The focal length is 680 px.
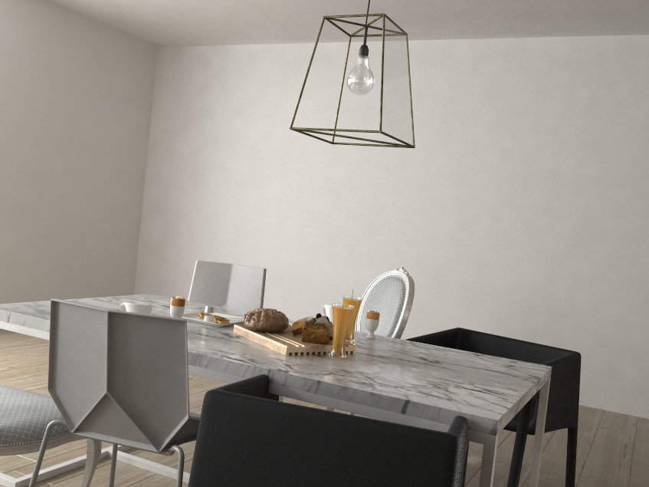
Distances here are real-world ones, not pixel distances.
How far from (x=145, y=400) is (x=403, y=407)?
0.62 metres

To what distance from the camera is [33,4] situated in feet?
15.7

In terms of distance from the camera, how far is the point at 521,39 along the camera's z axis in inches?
181

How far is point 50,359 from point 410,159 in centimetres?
361

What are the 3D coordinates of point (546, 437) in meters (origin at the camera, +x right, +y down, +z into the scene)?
(1.16, 1.01, 3.55)

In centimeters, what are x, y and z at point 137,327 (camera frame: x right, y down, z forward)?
(-43, 19, 156)

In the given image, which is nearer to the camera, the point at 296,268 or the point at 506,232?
the point at 506,232

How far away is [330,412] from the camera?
56.9 inches

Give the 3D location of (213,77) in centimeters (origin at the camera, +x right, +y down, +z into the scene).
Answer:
(-93, -139, 571)

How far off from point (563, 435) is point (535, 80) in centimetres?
230

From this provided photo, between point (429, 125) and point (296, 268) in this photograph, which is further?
point (296, 268)

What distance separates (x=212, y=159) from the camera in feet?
18.7

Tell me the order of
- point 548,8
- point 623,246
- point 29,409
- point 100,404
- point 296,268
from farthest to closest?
point 296,268
point 623,246
point 548,8
point 29,409
point 100,404

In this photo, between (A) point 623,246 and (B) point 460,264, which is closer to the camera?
(A) point 623,246

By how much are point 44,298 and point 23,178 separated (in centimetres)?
93

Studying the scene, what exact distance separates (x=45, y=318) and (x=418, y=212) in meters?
3.14

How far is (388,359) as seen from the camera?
84.7 inches

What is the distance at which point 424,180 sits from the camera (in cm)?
487

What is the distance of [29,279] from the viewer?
502 centimetres

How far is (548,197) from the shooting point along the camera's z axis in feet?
14.7

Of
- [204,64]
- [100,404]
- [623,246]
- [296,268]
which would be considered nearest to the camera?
[100,404]

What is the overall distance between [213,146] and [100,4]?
4.56ft

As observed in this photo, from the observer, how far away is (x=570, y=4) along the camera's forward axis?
153 inches
